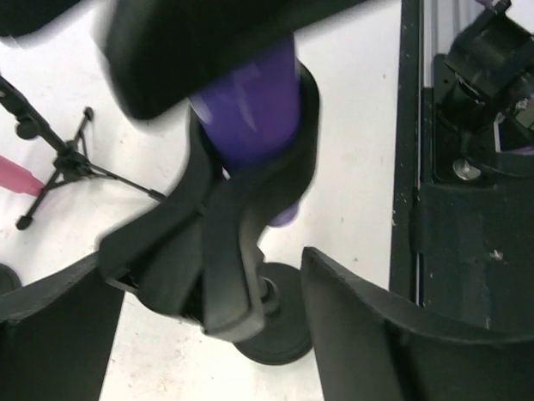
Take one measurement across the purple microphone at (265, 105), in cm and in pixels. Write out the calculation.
True size ≈ 3.1 cm
Endpoints: (210, 138), (299, 86)
Size in the image = sqrt((299 - 210)^2 + (138 - 86)^2) = 103 px
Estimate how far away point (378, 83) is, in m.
0.514
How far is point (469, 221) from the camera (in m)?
0.423
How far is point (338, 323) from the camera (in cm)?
9.9
